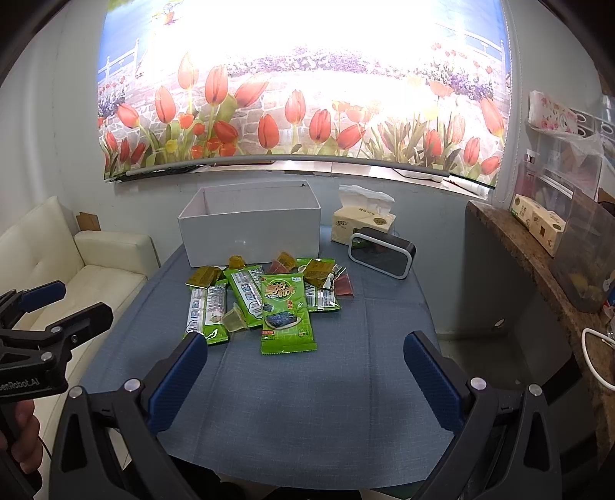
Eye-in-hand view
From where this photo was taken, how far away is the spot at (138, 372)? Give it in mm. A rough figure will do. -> The z-distance from the camera to the spot at (138, 372) is 262 mm.
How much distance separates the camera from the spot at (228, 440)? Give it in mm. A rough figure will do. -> In this image, the depth of the spot at (228, 440) is roughly 207 mm.
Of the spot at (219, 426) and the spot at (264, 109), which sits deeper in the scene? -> Comparing how far the spot at (219, 426) and the spot at (264, 109) are from the camera, the farther is the spot at (264, 109).
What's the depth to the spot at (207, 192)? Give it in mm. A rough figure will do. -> Along the camera's viewing axis, the spot at (207, 192) is 578 mm out.
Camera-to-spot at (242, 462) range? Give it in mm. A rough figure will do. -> Measured from the camera, the spot at (242, 462) is 186 mm away.
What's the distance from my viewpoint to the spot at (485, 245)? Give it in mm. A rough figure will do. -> Measured from the camera, the spot at (485, 245) is 689 mm away.
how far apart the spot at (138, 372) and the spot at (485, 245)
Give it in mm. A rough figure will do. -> Straight-line distance, the spot at (138, 372) to the spot at (485, 245): 1042 mm.
